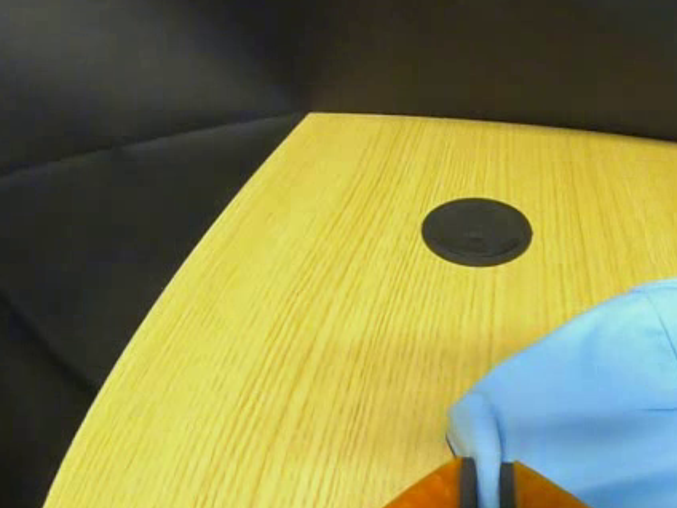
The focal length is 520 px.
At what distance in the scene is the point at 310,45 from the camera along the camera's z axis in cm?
29.2

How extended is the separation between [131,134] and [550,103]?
0.28 metres

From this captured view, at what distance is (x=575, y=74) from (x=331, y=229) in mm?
178

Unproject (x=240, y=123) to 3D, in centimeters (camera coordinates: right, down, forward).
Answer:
(-6.8, -9.4, 32.4)

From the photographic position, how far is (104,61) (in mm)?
297

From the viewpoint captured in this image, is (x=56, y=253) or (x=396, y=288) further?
(x=56, y=253)

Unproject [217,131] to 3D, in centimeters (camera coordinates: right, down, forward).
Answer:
(-8.3, -8.9, 32.4)

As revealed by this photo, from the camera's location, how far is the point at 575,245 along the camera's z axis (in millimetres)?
216

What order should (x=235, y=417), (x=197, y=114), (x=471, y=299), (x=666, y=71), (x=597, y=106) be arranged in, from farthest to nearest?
(x=197, y=114), (x=597, y=106), (x=666, y=71), (x=471, y=299), (x=235, y=417)

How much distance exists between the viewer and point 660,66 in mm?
239

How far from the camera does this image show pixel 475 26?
260mm

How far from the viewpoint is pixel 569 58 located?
0.26 metres

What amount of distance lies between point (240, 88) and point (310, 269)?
159mm

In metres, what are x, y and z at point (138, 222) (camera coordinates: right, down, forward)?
(-0.155, -0.026, 0.370)

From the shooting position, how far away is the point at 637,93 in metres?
0.26

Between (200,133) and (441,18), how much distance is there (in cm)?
17.1

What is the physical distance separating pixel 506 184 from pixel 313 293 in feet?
0.40

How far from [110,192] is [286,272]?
0.674 feet

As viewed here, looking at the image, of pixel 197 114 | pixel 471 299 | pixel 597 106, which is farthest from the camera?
pixel 197 114

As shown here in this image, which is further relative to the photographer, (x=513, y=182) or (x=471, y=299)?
(x=513, y=182)

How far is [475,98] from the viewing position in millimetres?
295

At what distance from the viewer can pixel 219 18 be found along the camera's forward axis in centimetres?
27.9

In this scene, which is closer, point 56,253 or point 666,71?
point 666,71
